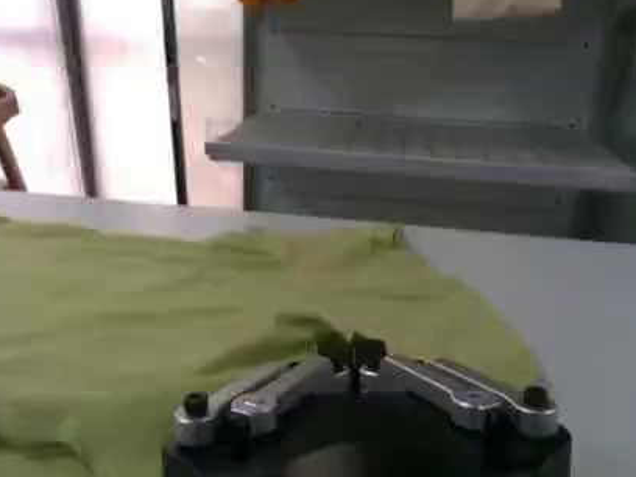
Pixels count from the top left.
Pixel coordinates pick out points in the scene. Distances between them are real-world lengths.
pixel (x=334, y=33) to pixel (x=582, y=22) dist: 0.61 m
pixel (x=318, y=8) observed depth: 1.32 m
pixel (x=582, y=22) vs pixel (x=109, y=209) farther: Pixel (x=582, y=22)
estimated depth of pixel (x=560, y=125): 1.32 m
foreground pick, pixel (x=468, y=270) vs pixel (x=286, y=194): Pixel (x=468, y=270)
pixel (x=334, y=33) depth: 1.34 m
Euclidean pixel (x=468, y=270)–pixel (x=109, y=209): 0.38 m
